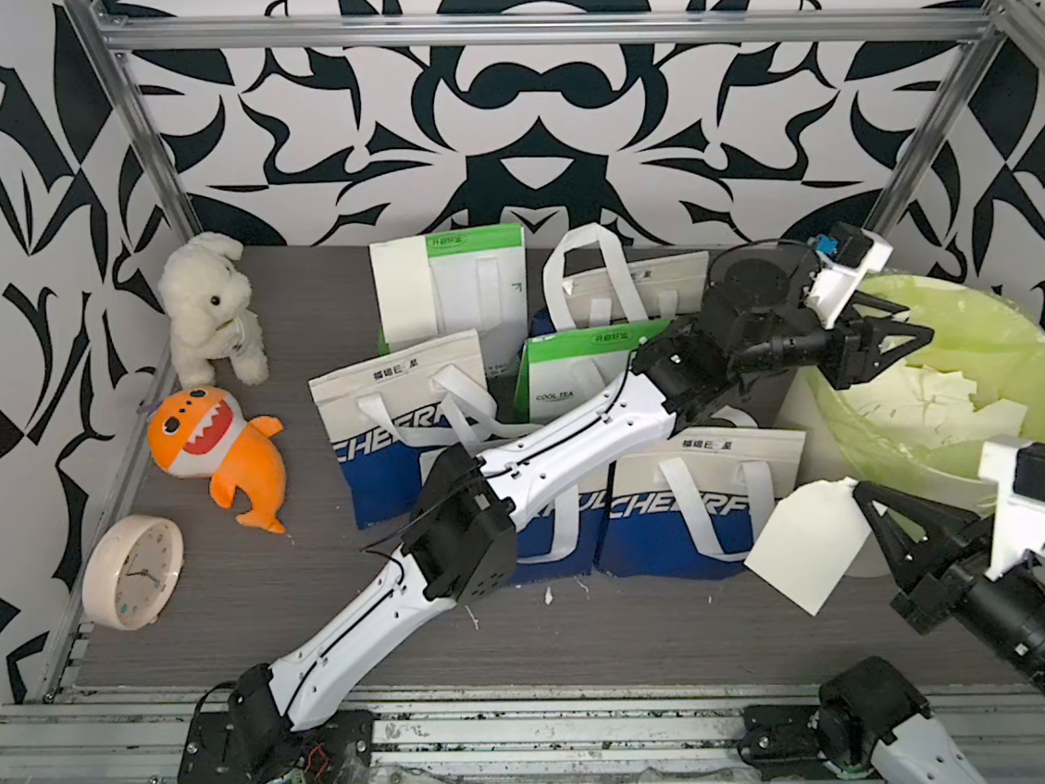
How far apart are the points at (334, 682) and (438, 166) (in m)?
0.788
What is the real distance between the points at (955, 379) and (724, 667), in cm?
43.6
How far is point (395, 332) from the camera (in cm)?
93.1
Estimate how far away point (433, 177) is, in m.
1.174
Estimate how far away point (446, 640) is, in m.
0.836
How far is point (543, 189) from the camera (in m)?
1.203
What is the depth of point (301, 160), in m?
1.151
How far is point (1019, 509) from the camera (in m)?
0.461
